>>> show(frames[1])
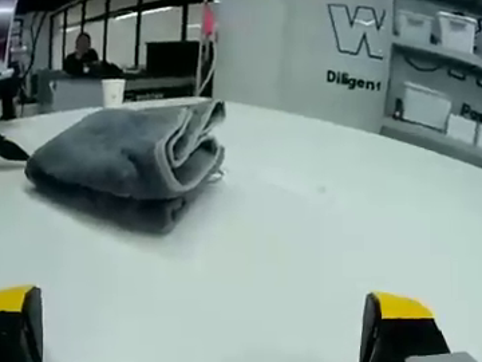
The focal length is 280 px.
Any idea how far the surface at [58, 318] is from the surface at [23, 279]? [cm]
4.7 centimetres
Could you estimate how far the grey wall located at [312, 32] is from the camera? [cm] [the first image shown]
222.7 centimetres
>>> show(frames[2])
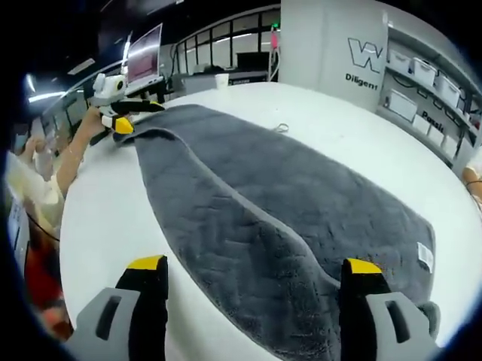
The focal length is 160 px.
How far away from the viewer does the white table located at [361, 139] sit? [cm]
30.5 centimetres
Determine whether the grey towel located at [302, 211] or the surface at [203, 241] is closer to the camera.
the surface at [203, 241]
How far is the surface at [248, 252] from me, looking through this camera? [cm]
12.5 centimetres
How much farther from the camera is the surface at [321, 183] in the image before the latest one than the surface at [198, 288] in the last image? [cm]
27.0 centimetres
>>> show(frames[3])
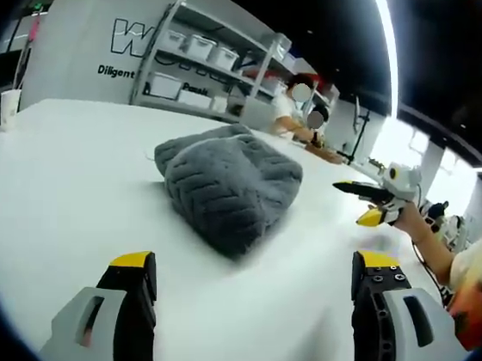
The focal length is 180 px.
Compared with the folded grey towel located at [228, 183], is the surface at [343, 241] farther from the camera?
yes
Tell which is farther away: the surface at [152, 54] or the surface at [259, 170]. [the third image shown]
the surface at [152, 54]
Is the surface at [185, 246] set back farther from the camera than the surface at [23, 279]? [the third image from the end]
yes
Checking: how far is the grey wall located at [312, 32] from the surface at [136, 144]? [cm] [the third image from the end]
249.1 centimetres
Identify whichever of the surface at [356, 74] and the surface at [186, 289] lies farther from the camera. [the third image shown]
the surface at [356, 74]
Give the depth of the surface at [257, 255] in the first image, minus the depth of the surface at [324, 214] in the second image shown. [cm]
6.7 centimetres
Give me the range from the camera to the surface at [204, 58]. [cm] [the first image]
249.4 centimetres
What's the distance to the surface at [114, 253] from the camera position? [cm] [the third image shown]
11.3 centimetres
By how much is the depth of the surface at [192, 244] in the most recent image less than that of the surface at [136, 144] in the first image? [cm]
5.6 centimetres
